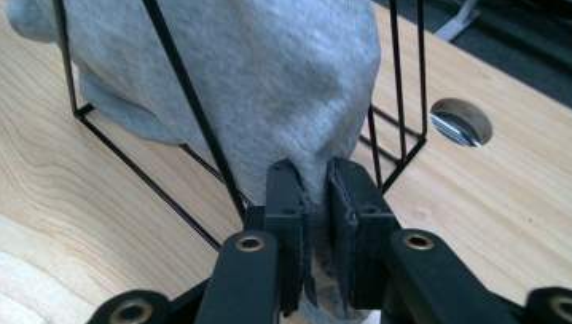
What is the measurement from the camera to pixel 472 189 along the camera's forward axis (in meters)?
0.24

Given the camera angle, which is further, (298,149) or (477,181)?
(477,181)

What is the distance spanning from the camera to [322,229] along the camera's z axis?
0.10 metres

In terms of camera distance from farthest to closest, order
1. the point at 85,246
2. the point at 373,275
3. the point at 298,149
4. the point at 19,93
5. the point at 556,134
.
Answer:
the point at 556,134, the point at 19,93, the point at 85,246, the point at 298,149, the point at 373,275

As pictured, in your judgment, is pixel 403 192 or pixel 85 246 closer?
pixel 85 246

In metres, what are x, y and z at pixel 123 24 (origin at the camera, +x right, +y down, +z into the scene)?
(-0.067, -0.056, 0.141)

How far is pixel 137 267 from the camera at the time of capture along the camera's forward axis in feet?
0.61

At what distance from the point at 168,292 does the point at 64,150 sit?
118 mm

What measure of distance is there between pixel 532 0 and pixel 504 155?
5.797ft

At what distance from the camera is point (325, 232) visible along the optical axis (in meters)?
0.10

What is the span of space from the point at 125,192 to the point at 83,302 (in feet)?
0.21

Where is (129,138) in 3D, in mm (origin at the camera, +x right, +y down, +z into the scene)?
(-105, -16, 233)

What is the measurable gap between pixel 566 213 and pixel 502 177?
4.5 cm

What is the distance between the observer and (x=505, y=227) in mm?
225

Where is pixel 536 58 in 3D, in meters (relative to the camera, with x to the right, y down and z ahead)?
(1.000, -0.414, 1.378)

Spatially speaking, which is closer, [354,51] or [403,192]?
[354,51]

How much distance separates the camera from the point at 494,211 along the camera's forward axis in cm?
23.1

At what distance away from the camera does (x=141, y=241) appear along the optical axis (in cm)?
19.5

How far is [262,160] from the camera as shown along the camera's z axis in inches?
5.06

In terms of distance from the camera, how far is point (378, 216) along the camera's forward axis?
0.07 meters

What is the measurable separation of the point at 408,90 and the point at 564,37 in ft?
5.53

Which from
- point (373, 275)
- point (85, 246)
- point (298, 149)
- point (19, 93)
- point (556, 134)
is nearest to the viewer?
point (373, 275)

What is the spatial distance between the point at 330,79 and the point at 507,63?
61.04 inches
